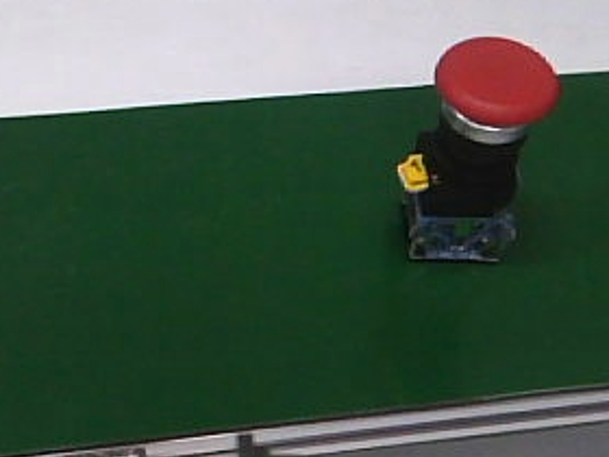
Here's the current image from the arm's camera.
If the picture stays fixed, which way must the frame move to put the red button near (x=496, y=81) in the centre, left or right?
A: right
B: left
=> A: right
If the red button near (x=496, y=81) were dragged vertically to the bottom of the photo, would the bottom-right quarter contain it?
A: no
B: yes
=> B: yes
